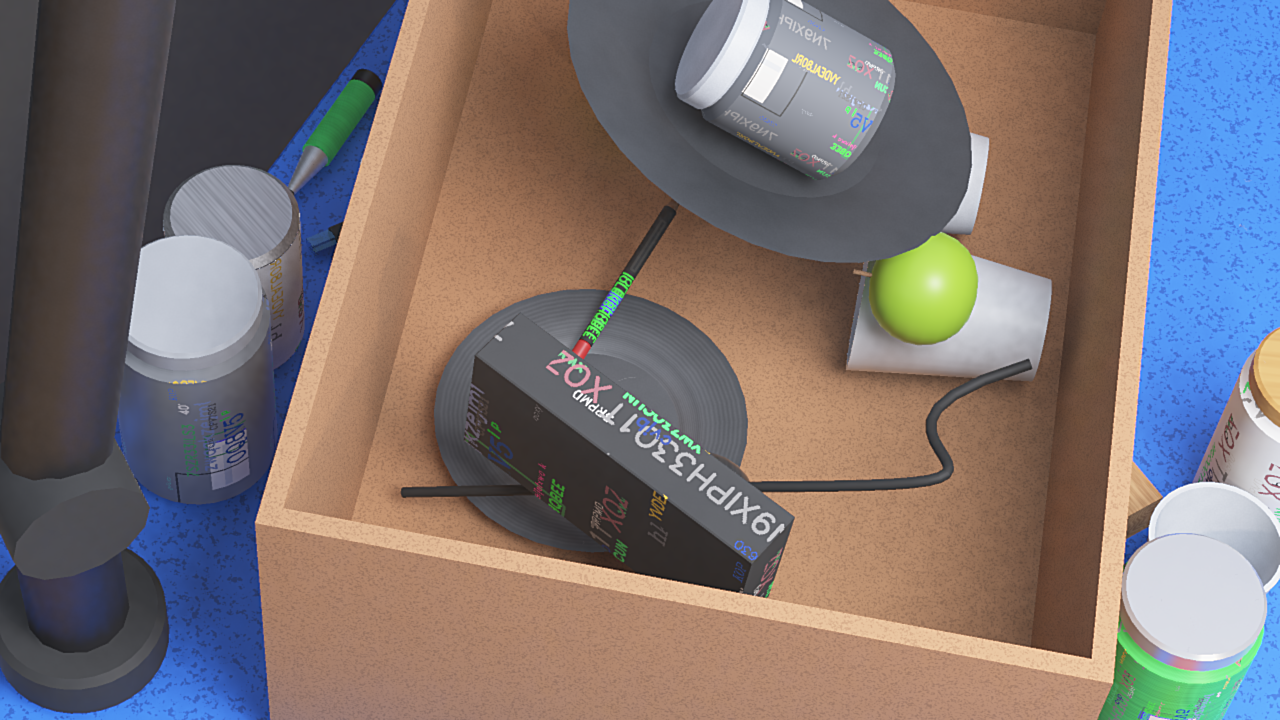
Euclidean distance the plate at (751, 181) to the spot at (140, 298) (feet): 1.1
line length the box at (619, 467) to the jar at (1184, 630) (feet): 1.0
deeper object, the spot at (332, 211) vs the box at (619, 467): spot at (332, 211)
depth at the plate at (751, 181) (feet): 5.0
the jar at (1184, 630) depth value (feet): 4.6
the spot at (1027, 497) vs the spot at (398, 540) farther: spot at (1027, 497)
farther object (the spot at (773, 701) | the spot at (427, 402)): spot at (427, 402)
